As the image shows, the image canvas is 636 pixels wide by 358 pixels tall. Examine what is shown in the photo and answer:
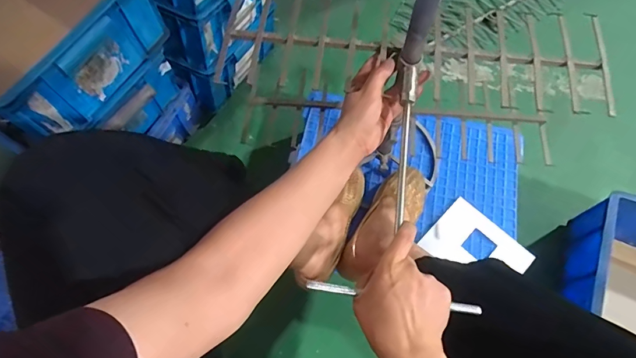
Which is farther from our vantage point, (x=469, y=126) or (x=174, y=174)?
(x=469, y=126)

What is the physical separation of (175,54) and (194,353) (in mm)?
740

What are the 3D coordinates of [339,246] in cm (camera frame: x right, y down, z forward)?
(3.8, 11.6, 66.1)

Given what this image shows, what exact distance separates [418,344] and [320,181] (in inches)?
7.63

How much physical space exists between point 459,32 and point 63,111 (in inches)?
41.04

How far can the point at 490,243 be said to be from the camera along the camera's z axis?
0.733m

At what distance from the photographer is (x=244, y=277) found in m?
0.370

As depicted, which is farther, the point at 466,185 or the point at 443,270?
the point at 466,185

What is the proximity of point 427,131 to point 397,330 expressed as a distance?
53.2 centimetres

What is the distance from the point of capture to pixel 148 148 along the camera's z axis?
16.64 inches

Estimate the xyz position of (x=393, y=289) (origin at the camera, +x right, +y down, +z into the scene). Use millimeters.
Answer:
(73, 107, 374)

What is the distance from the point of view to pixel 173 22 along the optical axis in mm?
782

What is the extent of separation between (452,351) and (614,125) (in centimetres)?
163.6

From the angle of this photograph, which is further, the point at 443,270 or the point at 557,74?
the point at 557,74

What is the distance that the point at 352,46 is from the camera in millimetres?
511

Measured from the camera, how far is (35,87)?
0.557 meters

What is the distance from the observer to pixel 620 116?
1.617 meters

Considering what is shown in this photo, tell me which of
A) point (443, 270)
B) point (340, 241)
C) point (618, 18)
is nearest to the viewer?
point (443, 270)

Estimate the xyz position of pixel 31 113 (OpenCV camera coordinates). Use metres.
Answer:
(-0.436, -0.100, 0.585)

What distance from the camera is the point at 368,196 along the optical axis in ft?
2.512

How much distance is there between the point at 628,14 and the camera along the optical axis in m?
1.442

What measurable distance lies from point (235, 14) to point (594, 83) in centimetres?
101.5

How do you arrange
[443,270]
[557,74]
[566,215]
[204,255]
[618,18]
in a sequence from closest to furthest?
[204,255] < [443,270] < [566,215] < [557,74] < [618,18]
